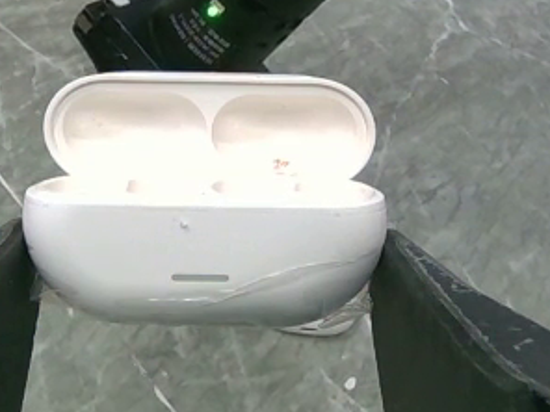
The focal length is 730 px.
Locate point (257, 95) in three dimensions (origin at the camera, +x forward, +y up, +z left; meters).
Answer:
(0.146, 0.022, 0.004)

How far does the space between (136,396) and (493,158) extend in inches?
12.17

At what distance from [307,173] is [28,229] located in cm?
5.4

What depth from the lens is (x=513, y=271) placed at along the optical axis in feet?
1.512

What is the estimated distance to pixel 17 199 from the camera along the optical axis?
1.418 feet

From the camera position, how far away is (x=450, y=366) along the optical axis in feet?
0.306

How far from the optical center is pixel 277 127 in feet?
0.483

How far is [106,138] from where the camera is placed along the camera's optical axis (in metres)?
0.147

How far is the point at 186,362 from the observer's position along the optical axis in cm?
38.1

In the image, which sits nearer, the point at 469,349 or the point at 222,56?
the point at 469,349

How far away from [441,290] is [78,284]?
0.062 m

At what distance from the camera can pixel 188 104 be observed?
146 millimetres

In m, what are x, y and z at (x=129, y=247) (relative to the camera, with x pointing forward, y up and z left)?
(0.126, -0.007, 0.025)

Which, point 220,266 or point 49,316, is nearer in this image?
point 220,266

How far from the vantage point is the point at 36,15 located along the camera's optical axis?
55.4 cm

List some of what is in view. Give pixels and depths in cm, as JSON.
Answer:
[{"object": "charging case", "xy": [203, 195], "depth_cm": 12.8}]

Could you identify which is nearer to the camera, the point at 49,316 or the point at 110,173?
the point at 110,173

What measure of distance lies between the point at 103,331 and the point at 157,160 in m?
0.259
